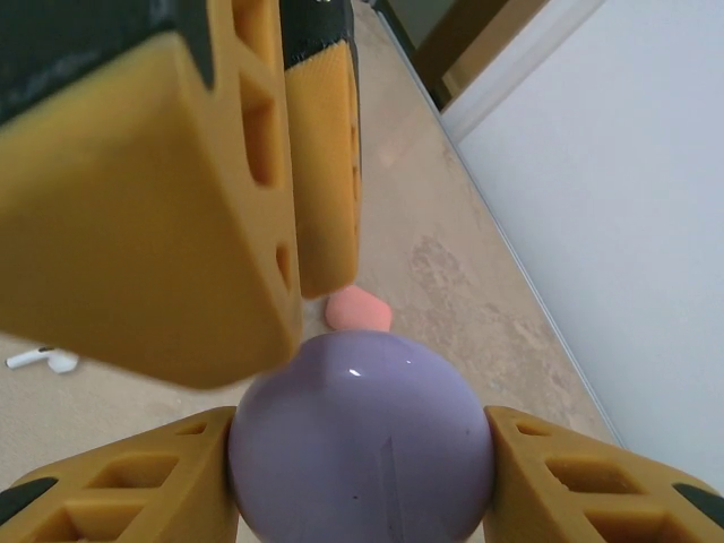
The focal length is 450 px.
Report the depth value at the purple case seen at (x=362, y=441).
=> 0.072 m
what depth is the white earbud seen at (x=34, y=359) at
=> 0.245 m
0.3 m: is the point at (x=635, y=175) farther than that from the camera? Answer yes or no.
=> Yes
